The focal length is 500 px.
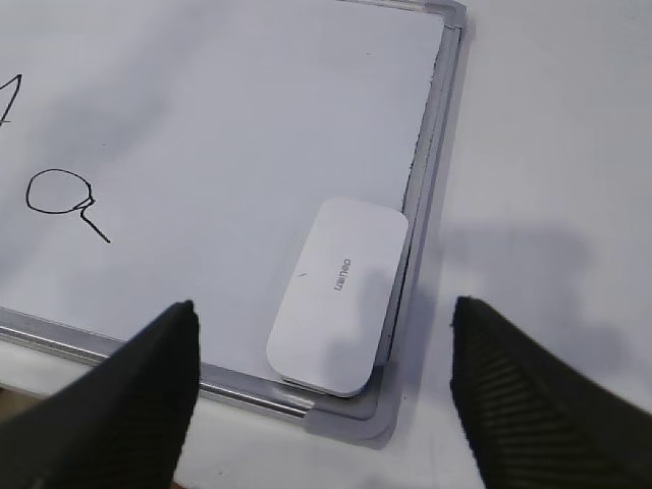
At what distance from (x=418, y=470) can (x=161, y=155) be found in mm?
296

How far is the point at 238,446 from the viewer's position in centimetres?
28.8

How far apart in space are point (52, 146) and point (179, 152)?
0.344 feet

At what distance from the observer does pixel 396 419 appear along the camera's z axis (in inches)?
11.65

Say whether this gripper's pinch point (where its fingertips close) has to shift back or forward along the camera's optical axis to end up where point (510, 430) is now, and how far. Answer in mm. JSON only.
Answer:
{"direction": "back", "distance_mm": 33}

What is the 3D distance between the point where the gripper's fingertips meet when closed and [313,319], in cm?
17.3

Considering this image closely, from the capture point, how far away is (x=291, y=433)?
292 millimetres

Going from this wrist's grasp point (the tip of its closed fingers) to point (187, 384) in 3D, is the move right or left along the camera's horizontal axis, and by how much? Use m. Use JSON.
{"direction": "left", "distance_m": 0.030}

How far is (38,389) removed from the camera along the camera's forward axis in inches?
11.94

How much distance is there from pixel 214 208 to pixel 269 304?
0.092 m

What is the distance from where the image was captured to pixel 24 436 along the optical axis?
0.225 ft

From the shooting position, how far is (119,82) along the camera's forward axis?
0.461 meters

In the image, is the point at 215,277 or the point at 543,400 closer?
the point at 543,400

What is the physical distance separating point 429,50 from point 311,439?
0.371 m

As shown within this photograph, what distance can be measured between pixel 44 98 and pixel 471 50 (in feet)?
1.318

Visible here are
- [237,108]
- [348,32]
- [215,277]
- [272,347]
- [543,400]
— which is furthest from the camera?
[348,32]

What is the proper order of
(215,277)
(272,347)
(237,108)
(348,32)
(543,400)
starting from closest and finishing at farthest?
1. (543,400)
2. (272,347)
3. (215,277)
4. (237,108)
5. (348,32)

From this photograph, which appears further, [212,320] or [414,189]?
[414,189]

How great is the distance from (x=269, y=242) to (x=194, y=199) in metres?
0.072

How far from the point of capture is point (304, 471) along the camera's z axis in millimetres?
281

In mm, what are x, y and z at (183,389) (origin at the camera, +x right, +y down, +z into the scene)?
(-31, 35, 109)

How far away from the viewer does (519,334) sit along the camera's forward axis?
0.098 meters

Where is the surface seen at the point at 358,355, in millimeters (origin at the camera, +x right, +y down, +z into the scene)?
(17, 72, 280)

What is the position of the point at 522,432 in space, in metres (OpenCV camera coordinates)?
(0.032, 0.034, 0.083)

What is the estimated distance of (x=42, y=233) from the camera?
0.362m

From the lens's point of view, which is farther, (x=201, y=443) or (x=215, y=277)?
(x=215, y=277)

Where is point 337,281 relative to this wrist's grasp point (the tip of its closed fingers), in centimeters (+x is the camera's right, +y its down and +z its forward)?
(0.7, 0.9, 18.3)
